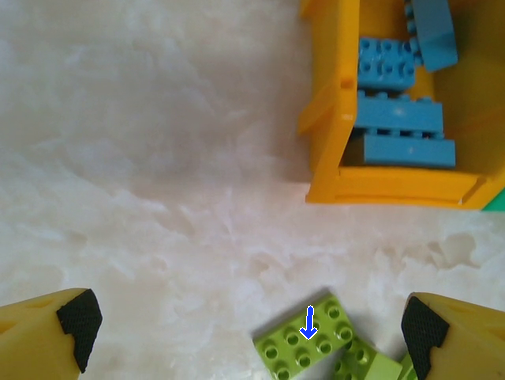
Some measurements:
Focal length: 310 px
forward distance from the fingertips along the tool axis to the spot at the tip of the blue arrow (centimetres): 7
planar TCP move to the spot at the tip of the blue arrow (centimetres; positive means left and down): -4, 10
